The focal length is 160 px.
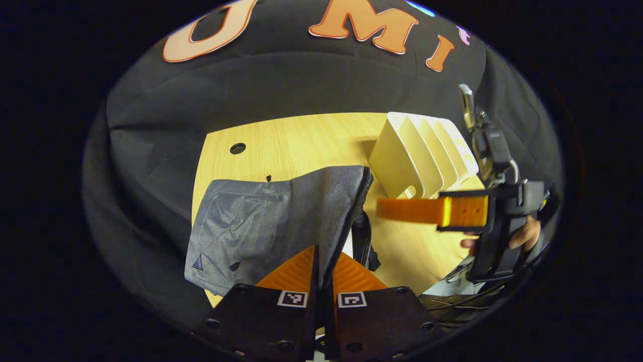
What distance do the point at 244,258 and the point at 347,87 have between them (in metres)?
0.70

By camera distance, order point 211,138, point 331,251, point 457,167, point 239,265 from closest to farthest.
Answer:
1. point 331,251
2. point 239,265
3. point 457,167
4. point 211,138

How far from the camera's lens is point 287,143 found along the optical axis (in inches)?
20.16

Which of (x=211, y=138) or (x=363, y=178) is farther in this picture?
(x=211, y=138)

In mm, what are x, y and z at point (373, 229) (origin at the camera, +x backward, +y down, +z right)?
(-375, 126, 134)

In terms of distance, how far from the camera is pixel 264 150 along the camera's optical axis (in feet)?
1.59

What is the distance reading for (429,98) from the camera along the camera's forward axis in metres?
0.53

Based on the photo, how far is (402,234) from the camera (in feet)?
1.22

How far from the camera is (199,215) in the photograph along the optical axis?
300mm

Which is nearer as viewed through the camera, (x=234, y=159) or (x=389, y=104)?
(x=234, y=159)

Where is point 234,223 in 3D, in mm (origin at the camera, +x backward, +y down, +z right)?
(-309, 95, -189)

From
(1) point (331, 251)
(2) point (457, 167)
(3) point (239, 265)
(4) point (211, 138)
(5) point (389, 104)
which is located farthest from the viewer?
(5) point (389, 104)

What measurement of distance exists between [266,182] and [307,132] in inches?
11.10

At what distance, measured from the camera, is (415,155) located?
0.38 metres

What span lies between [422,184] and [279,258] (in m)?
0.34

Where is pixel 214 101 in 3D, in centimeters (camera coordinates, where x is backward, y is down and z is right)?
(-37.9, -31.8, -35.4)

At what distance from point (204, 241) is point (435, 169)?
0.57 m

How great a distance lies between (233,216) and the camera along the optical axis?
1.037ft

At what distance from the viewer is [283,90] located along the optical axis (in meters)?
0.46

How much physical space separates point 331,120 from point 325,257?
24.85 inches

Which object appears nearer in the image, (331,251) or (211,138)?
(331,251)

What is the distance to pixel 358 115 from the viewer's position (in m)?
0.67

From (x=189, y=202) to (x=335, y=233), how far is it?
842 mm
